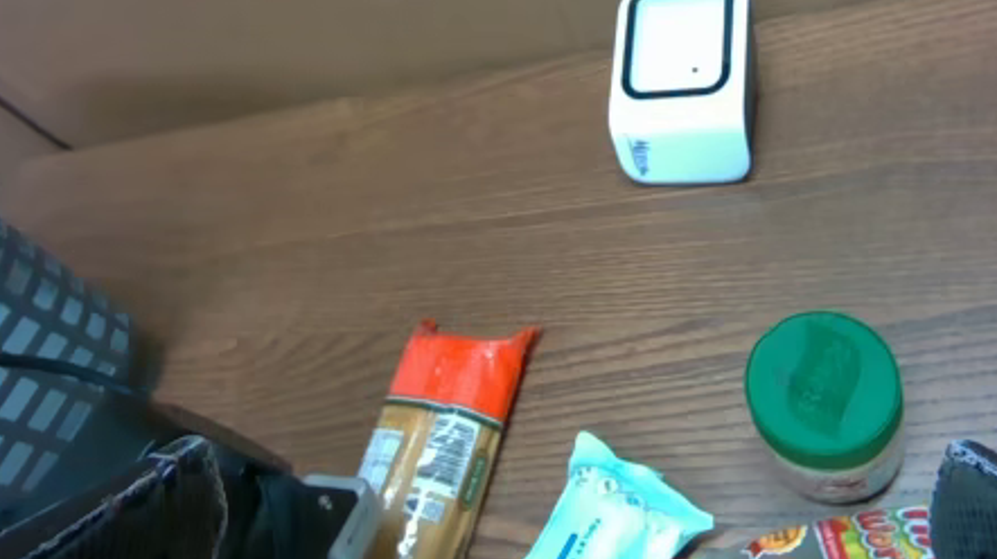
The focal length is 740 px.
**Relative to my fingertips, how far to the side is the white printed label at (386, 440)?
A: left by 113 mm
B: right by 113 mm**
A: left by 113 mm

**How far does the TCP still need to travel forward to reach the level of the white printed label at (386, 440)?
A: 133 mm
B: 266 mm**
B: 266 mm

**In the gripper's frame, where vertically is the packet at (621, 521) compared with the gripper's line of pointing?
A: up by 210 mm
B: down by 210 mm**
B: down by 210 mm

**Distance between end-effector fingertips and the barcode at (447, 454)?
A: 34 mm
B: 160 mm
C: 74 mm
D: 349 mm**
D: 349 mm

